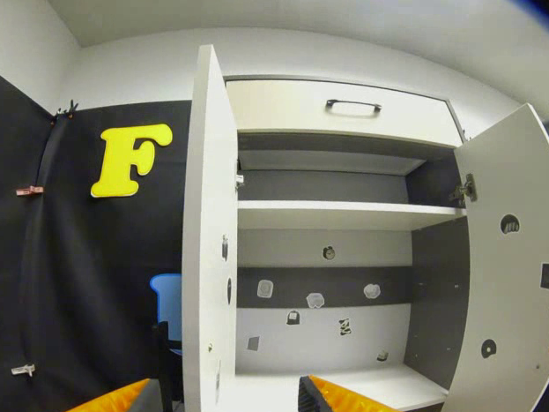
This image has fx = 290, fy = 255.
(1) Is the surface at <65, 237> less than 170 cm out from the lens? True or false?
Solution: True.
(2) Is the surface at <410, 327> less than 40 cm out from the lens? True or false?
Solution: False.
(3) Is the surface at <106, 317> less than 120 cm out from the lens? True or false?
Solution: True.
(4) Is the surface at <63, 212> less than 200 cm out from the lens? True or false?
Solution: True.
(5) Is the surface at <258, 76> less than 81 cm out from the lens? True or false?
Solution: True.
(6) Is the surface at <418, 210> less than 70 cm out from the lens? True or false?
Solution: True.
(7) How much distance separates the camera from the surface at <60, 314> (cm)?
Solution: 66.8
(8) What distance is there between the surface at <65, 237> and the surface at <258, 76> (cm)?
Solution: 80.6
